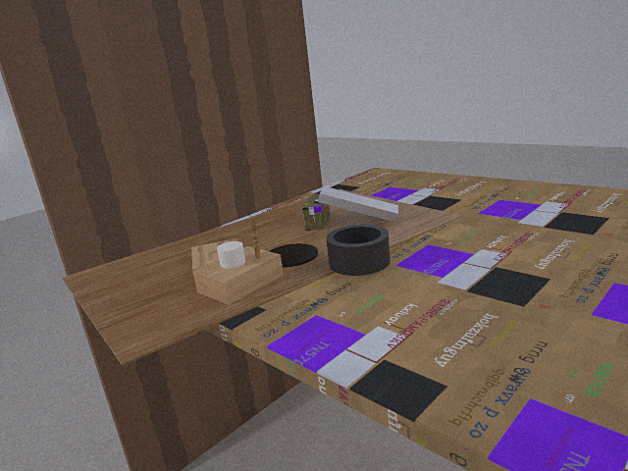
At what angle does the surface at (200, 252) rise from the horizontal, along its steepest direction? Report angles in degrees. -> About 0 deg
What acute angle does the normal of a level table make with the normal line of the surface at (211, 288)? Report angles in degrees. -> About 90 deg
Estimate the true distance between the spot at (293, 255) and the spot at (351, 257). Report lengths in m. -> About 0.14 metres
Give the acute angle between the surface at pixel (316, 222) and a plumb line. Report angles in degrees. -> About 0 deg
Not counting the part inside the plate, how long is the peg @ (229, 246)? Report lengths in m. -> About 0.03 metres
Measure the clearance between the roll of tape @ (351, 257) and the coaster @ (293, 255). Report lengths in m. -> About 0.03 metres
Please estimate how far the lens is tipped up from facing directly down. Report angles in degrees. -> About 70 deg
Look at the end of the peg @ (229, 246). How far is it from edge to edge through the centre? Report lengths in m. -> About 0.04 metres
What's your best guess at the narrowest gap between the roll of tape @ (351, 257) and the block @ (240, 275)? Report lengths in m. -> About 0.08 metres
